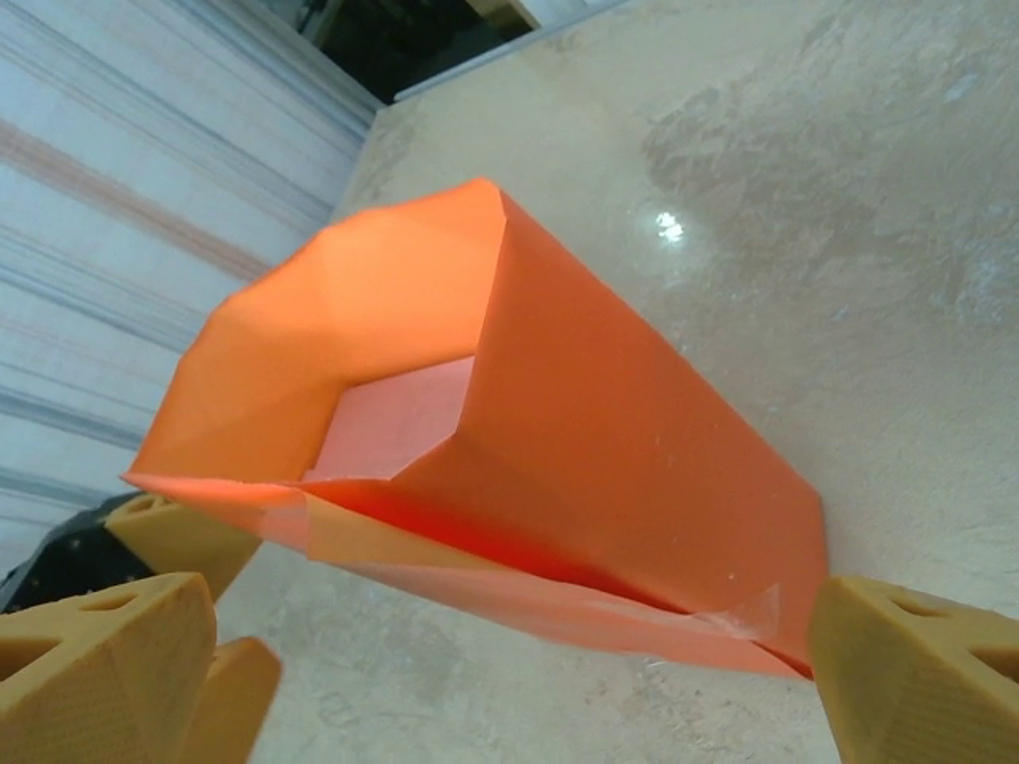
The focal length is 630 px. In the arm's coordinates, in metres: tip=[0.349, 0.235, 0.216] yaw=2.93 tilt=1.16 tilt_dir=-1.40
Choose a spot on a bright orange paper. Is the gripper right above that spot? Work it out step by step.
Bright orange paper: at (599, 508)
Going straight down, the gripper lands at: (882, 698)
Offset right in the picture ≈ -0.010 m
Offset up in the picture ≈ 0.029 m
Picture right, in the arm's axes = (cos(yaw), sin(yaw)) = (cos(2.93), sin(2.93)) = (-0.978, 0.210)
Picture up, in the arm's axes = (-sin(yaw), cos(yaw)) = (-0.210, -0.978)
Move = offset right × picture right + offset up × picture up = -0.010 × (-0.978, 0.210) + 0.029 × (-0.210, -0.978) = (0.004, -0.030) m
Goal = tip + move = (0.349, 0.235) + (0.004, -0.030) = (0.353, 0.205) m
Length of the move = √(0.004² + (-0.030)²) = 0.030 m
Lined up (within 0.02 m)? 0.030 ≥ 0.02, so no
